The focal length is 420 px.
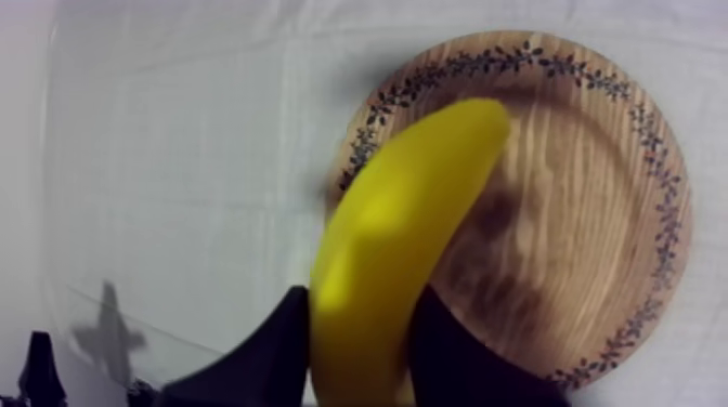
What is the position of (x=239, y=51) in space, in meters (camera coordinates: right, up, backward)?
(-0.139, 0.159, -0.397)

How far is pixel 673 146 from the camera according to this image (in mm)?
267

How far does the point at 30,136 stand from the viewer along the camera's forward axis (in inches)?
21.83

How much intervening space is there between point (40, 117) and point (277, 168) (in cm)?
52.6

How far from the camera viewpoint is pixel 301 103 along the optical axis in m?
0.379

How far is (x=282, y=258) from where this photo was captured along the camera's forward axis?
399 millimetres

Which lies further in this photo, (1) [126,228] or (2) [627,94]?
(1) [126,228]

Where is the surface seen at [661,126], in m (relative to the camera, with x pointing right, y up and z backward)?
(0.223, 0.062, -0.269)

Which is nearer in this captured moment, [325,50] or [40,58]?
[325,50]

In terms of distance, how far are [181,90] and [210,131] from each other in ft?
0.228

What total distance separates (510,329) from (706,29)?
318mm

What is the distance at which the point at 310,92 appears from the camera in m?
0.375

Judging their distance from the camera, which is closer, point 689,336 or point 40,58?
point 689,336

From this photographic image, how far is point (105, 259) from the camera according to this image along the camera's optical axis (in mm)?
498

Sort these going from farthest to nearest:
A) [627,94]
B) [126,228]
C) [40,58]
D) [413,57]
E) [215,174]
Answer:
1. [40,58]
2. [126,228]
3. [215,174]
4. [413,57]
5. [627,94]

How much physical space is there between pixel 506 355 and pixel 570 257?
0.101 m

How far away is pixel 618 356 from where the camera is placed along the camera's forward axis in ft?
0.968

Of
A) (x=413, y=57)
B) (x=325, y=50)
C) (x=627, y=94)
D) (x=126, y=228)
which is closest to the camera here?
(x=627, y=94)

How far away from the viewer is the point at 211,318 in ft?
1.432

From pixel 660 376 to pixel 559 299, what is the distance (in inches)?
5.25

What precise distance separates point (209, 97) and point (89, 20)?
322mm

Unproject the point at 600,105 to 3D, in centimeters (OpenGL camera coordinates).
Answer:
(17.6, 7.8, -28.8)

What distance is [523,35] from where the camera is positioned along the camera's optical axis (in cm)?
29.9
